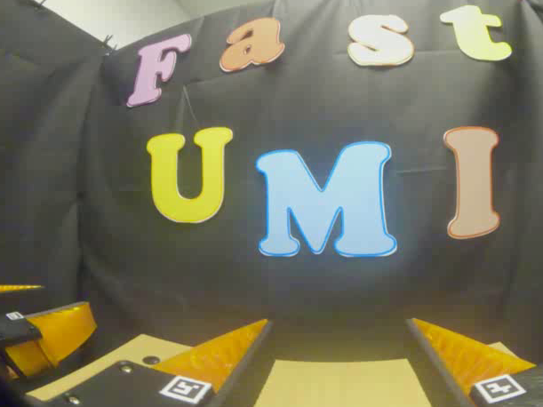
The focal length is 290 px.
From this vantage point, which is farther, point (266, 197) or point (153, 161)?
point (153, 161)

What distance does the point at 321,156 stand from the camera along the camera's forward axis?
676 mm

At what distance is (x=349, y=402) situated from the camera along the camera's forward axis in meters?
0.470

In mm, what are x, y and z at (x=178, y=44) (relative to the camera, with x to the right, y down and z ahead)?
(-392, -666, 921)

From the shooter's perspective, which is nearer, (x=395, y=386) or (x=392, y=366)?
(x=395, y=386)

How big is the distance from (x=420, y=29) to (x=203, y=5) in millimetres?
1361

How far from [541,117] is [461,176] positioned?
12.04 inches

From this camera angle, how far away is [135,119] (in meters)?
0.915

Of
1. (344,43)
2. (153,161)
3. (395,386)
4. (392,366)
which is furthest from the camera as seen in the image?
(153,161)

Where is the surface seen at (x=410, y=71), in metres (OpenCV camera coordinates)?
(0.330, -0.389, 0.614)

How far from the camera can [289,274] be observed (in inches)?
27.51

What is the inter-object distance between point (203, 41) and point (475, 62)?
868 mm

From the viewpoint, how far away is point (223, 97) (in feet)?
2.623

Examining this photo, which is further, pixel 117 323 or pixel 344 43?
pixel 117 323

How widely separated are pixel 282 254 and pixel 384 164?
1.126 feet

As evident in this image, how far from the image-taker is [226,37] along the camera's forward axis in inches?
33.21

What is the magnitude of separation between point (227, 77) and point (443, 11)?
0.690m

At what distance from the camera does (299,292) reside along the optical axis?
689 mm

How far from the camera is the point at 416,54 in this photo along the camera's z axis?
611mm

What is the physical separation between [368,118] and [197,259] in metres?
0.612

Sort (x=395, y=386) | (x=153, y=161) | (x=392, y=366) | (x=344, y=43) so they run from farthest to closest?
(x=153, y=161) > (x=344, y=43) > (x=392, y=366) > (x=395, y=386)

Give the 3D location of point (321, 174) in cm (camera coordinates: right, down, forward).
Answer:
(11.5, -7.8, 67.3)

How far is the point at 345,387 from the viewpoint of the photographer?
21.20 inches
